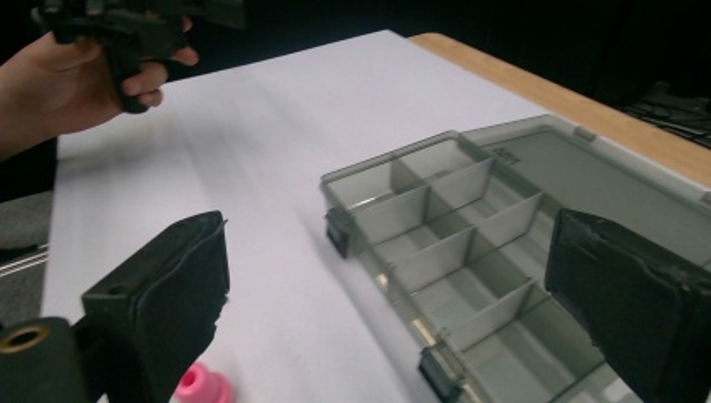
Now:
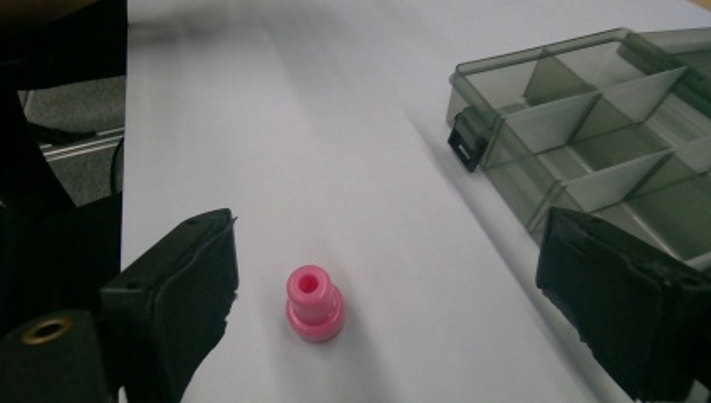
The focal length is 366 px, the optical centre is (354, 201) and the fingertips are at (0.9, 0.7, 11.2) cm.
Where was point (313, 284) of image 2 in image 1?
[193, 378]
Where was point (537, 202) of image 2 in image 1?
[384, 280]
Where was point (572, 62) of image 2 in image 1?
[413, 162]
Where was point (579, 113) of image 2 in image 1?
[419, 202]
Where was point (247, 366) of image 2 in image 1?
out of view
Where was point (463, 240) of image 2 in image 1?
[337, 319]
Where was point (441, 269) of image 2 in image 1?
[318, 346]
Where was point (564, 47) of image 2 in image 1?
[406, 151]
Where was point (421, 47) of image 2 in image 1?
[312, 154]
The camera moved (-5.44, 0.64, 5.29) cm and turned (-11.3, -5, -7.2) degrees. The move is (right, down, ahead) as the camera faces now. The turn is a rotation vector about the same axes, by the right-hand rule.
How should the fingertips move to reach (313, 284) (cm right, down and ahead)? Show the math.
In image 1: (193, 378)
Lens distortion: small
Corrected for the turn = (193, 378) rotated by (11.3, 5, 7.2) degrees = (224, 275)
Shift in x = 224 − 313 = -89 px
Pixels from centre = 224 − 354 = -130 px
Depth = (focal length × move right − pixels from centre × move ahead) / shift = (366 × (-5.44) − (-130) × 5.29) / (-89) = (-1991.04 − (-687.7)) / (-89) = -1303.34 / (-89) = 14.6 cm
Right of the camera = (x − centre x) × depth / focal length = (313 − 354) × 14.6 / 366 = -1.6 cm
Down from the camera = (y − centre y) × depth / focal length = (284 − 201) × 14.6 / 366 = 3.3 cm
Offset = (right, down, depth) − fingertips = (-1.6, 3.3, 14.6) − (0.9, 0.7, 11.2) = (-2.5, 2.6, 3.4) cm
Would the fingertips close on that exact spot? no
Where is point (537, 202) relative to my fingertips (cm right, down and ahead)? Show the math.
In image 1: (384, 280)
Lens distortion: small
Corrected for the turn = (384, 280) rotated by (11.3, 5, 7.2) degrees = (410, 212)
Shift in x = 410 − 537 = -127 px
Pixels from centre = 410 − 354 = 56 px
Depth = (focal length × move right − pixels from centre × move ahead) / shift = (366 × (-5.44) − 56 × 5.29) / (-127) = (-1991.04 − 296.24) / (-127) = -2287.28 / (-127) = 18.0 cm
Right of the camera = (x − centre x) × depth / focal length = (537 − 354) × 18.0 / 366 = 9.0 cm
Down from the camera = (y − centre y) × depth / focal length = (202 − 201) × 18.0 / 366 = 0.0 cm
Offset = (right, down, depth) − fingertips = (9.0, 0.0, 18.0) − (0.9, 0.7, 11.2) = (8.1, -0.7, 6.8) cm
Would the fingertips close on that exact spot? no
